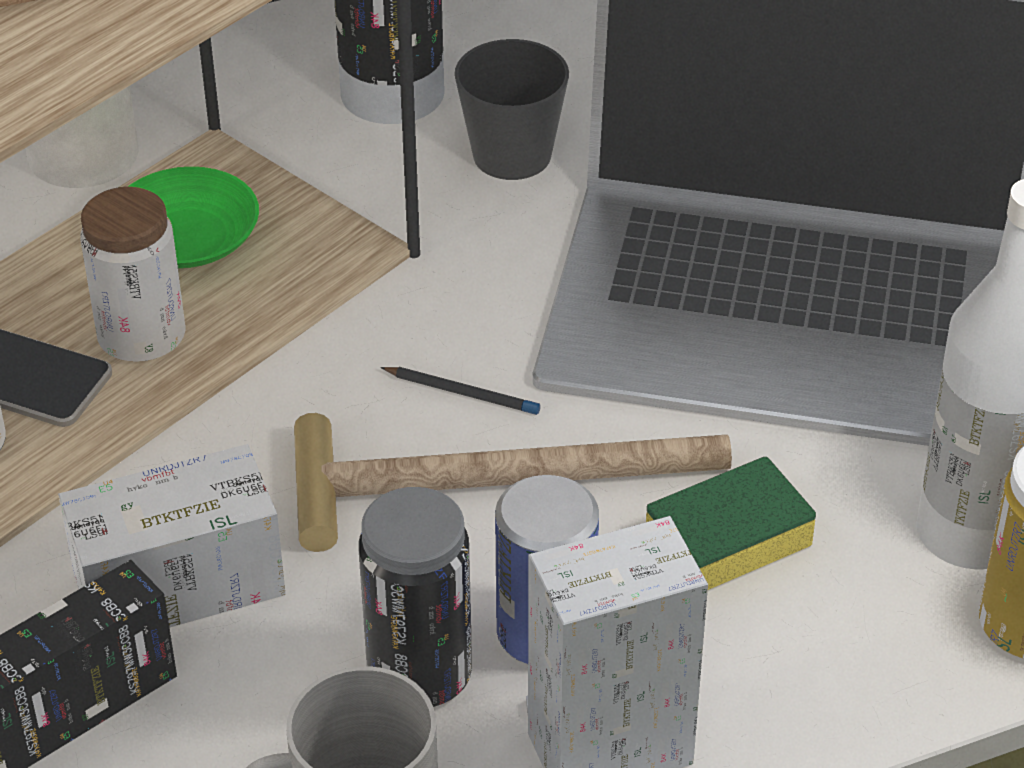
Does the surface at 835,579 or the bowl at 204,211 sit farther from the camera? Reply in plain English. -> The bowl at 204,211, by depth.
depth of the surface at 837,132
Reply in plain English. -> Looks like 184 cm.
Estimate depth: the surface at 20,570. Reply in plain English. -> Around 164 cm.
